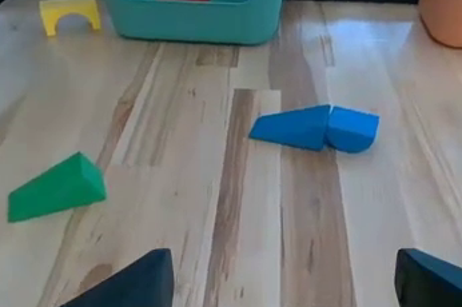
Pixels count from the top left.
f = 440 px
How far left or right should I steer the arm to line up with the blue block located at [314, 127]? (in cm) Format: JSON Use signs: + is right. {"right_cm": 4.0}
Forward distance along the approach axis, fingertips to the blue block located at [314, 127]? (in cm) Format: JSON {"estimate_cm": 24.0}
